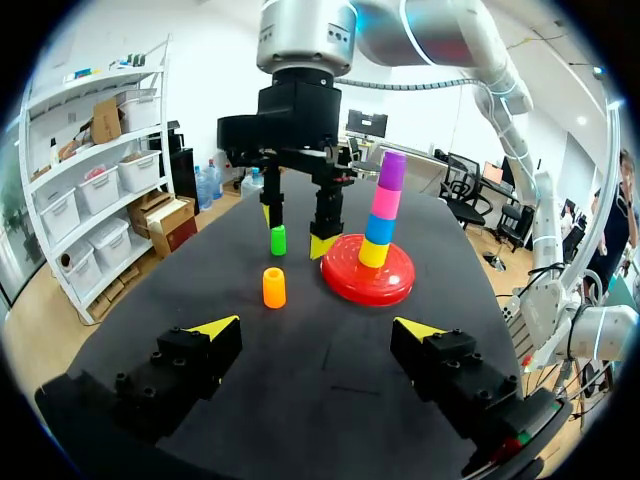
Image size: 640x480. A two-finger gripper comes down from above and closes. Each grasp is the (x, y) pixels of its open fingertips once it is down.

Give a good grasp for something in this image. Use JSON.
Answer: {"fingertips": [[257, 291], [292, 289]]}

